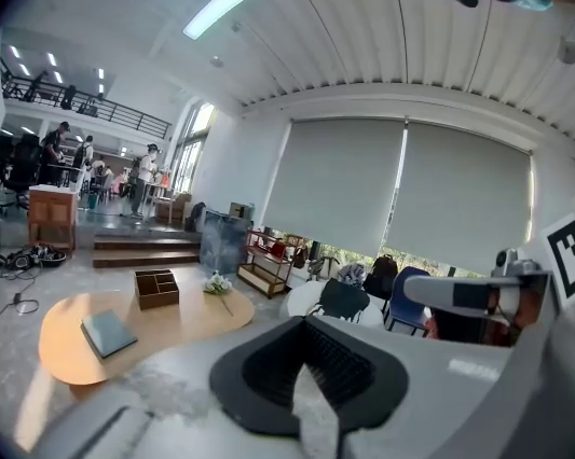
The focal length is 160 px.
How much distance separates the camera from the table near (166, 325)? Depth: 52 cm.
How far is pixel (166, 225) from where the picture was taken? It's about 272 cm away.
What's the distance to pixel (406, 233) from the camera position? It's roughly 154 cm from the lens.
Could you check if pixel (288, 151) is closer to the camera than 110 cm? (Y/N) N.
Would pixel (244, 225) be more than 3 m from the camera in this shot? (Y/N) N.
